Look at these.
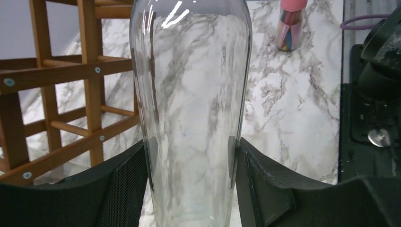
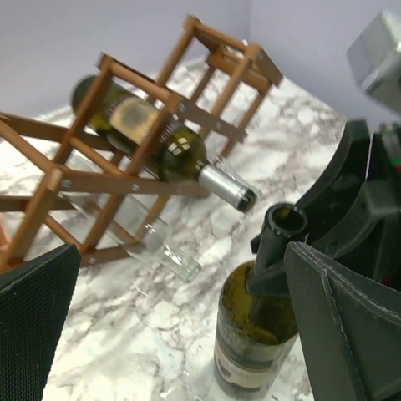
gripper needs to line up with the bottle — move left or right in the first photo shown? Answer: right
